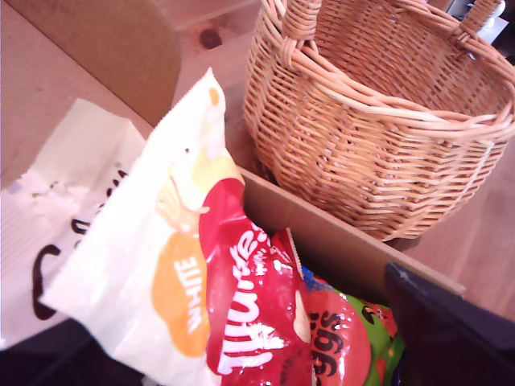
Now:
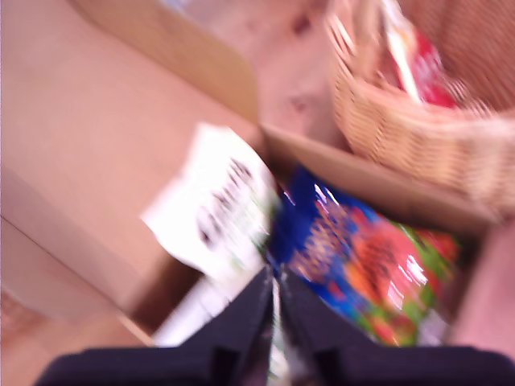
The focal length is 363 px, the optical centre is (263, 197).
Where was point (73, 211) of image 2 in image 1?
out of view
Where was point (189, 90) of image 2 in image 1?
[51, 54]
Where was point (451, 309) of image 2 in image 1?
out of view
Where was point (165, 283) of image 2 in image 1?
out of view
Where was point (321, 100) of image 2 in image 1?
[230, 123]
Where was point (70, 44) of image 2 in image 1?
out of view
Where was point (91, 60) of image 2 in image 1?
out of view
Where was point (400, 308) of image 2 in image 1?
out of view
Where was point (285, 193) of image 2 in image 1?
hidden
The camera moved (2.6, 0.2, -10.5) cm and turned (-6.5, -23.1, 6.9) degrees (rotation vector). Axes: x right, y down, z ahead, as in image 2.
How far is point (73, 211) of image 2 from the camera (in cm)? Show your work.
In image 1: out of view, so can't triangulate
Depth ≈ 29.3 cm
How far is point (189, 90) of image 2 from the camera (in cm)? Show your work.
In image 1: (51, 54)
Lens distortion: small
With the camera's turn undone = (51, 54) rotated by (6.5, 23.1, -6.9) degrees = (196, 44)
Parallax in y = 44 - 90 = -46 px
Pixels from centre = 44 - 197 = -153 px
Depth = (focal length · move down - pixels from centre · move ahead) / parallax = (363 · 0.2 - (-153) · (-10.5)) / (-46) = (72.6 - 1606.5) / (-46) = -1533.9 / (-46) = 33.3 cm
